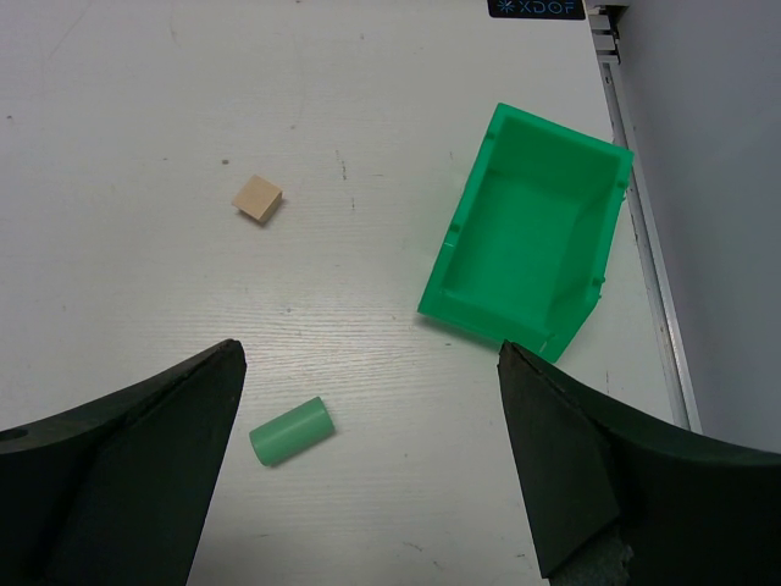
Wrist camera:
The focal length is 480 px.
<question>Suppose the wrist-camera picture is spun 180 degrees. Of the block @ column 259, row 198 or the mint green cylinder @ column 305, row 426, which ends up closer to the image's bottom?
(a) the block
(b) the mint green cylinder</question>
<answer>(a)</answer>
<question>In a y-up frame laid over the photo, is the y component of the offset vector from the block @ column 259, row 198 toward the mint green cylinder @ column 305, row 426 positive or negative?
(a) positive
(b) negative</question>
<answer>(b)</answer>
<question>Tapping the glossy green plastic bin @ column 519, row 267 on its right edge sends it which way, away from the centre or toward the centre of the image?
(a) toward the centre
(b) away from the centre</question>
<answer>(a)</answer>
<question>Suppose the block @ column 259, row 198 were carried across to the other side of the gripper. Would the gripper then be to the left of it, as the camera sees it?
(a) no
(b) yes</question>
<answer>(b)</answer>
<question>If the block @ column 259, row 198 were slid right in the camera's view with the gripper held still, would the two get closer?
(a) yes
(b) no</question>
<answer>(a)</answer>
